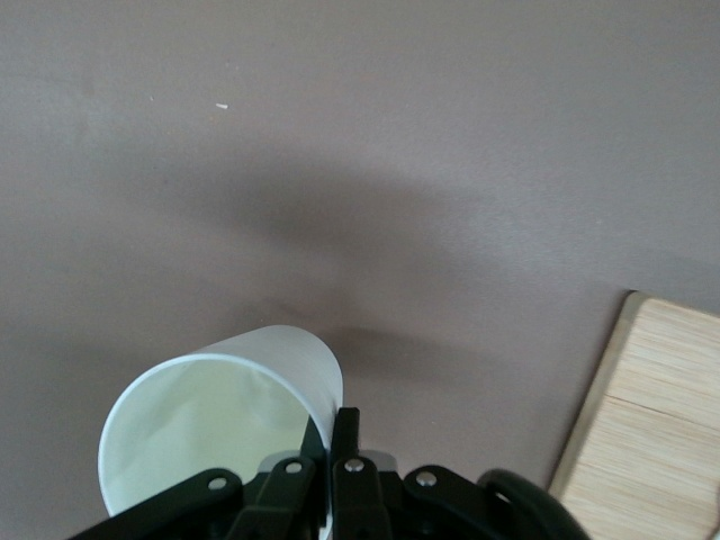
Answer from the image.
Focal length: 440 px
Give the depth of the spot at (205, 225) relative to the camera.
0.236 metres
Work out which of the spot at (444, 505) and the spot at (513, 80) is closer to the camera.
the spot at (444, 505)
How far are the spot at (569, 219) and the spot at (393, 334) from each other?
0.107 metres
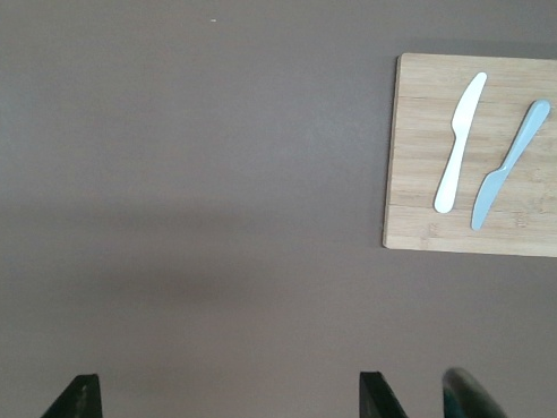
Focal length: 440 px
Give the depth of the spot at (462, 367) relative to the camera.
0.588 metres
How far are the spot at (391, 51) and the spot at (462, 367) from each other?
0.420 metres
